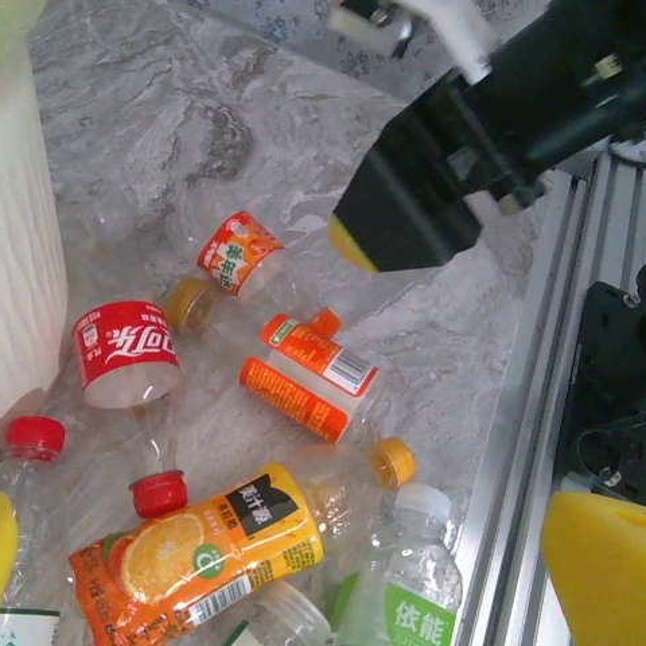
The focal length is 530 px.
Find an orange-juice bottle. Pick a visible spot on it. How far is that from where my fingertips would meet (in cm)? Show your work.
Where the fingertips would meet: at (277, 522), depth ≈ 9.3 cm
Orange-juice bottle: at (151, 582), depth ≈ 25.4 cm
Forward = object depth − fingertip depth = 25.4 − 9.3 = 16.1 cm
Right of the fingertips ≈ -5.9 cm
Down from the fingertips ≈ 9.0 cm
Straight-line distance = √(forward² + right² + down²) = √(16.1² + (-5.9)² + 9.0²) = 19.4 cm
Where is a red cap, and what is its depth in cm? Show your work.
Pixel: (160, 494)
Edge pixels: (133, 500), (185, 489)
Apparent size = √((185 − 133)² + (500 − 489)²) = 53 px
Real size ≈ 3.0 cm
Distance from the camera = focal length × real size ÷ apparent size = 530 × 3.0 ÷ 53 = 30.0 cm
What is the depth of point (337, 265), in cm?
45.4
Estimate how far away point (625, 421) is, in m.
0.399
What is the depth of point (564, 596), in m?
0.087
